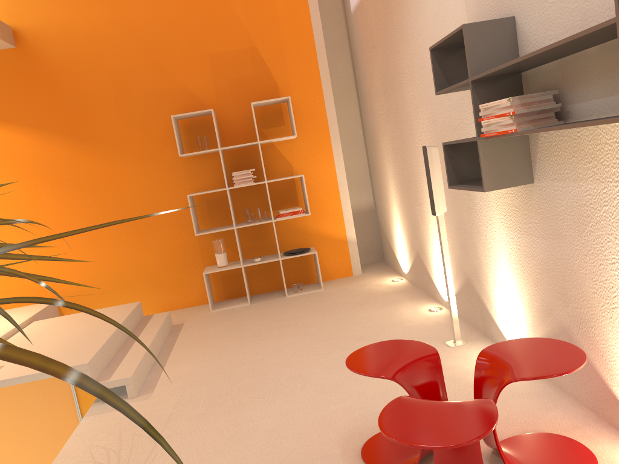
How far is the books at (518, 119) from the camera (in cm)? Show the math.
Endpoints: (482, 124), (554, 115)
Actual size ~ 31.7 cm
Apparent size = sqrt((554 - 482)**2 + (124 - 115)**2) = 73 px
Focal length ~ 540 px
Distance from the camera = focal length * actual size / apparent size = 540 * 31.7 / 73 = 234.5 cm
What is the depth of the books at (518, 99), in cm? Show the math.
Endpoints: (479, 107), (557, 90)
Actual size ~ 34.6 cm
Apparent size = sqrt((557 - 479)**2 + (107 - 90)**2) = 80 px
Distance from the camera = focal length * actual size / apparent size = 540 * 34.6 / 80 = 233.6 cm
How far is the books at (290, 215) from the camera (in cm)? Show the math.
Endpoints: (276, 217), (305, 212)
Actual size ~ 30.0 cm
Apparent size = sqrt((305 - 276)**2 + (217 - 212)**2) = 29 px
Distance from the camera = focal length * actual size / apparent size = 540 * 30.0 / 29 = 558.6 cm
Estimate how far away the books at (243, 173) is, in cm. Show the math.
Endpoints: (231, 174), (252, 171)
Actual size ~ 21.4 cm
Apparent size = sqrt((252 - 231)**2 + (174 - 171)**2) = 21 px
Distance from the camera = focal length * actual size / apparent size = 540 * 21.4 / 21 = 550.3 cm
